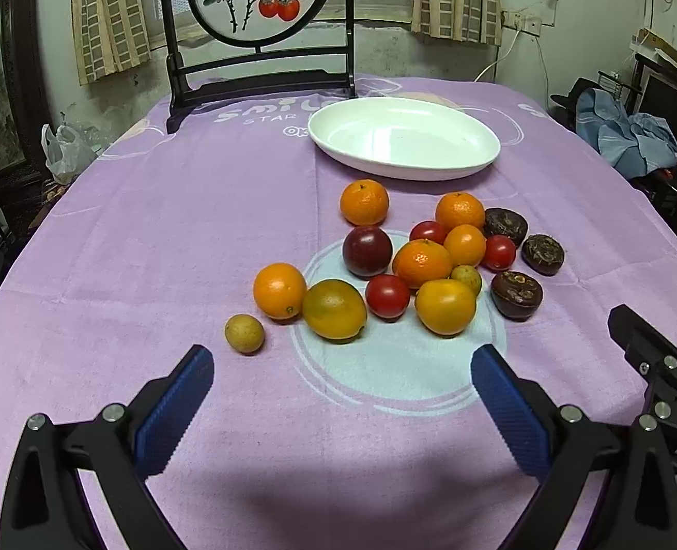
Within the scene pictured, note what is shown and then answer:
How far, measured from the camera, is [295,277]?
210mm

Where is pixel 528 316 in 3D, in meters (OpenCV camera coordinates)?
(0.146, 0.034, 0.213)

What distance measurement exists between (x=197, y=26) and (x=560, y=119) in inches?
60.91

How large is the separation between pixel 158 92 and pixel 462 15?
1.167m

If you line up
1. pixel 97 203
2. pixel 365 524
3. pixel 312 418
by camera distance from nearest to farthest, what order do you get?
pixel 365 524, pixel 312 418, pixel 97 203

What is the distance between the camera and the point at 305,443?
0.530 feet

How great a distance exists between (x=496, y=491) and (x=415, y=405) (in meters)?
0.076

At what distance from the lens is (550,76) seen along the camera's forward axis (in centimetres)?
95.4

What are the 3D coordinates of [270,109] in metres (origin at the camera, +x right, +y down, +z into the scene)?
(-0.120, -0.287, 0.494)

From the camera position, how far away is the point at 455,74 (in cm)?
101.3

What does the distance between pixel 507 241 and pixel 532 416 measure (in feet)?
0.665

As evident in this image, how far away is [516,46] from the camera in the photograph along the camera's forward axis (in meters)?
0.889

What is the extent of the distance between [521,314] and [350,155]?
0.221 meters

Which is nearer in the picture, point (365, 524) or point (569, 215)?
point (365, 524)

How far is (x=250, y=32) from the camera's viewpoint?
0.435 m

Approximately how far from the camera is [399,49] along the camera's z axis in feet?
3.121

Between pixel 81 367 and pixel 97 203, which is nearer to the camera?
pixel 81 367

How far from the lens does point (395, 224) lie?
0.288 metres

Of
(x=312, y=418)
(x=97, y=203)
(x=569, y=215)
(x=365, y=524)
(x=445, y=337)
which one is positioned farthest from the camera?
(x=97, y=203)

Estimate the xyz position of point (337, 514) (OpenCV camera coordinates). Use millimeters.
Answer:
(-1, 127, 132)

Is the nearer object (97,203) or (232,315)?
(232,315)

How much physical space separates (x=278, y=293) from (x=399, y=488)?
140 millimetres

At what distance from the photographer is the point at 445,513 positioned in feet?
0.421
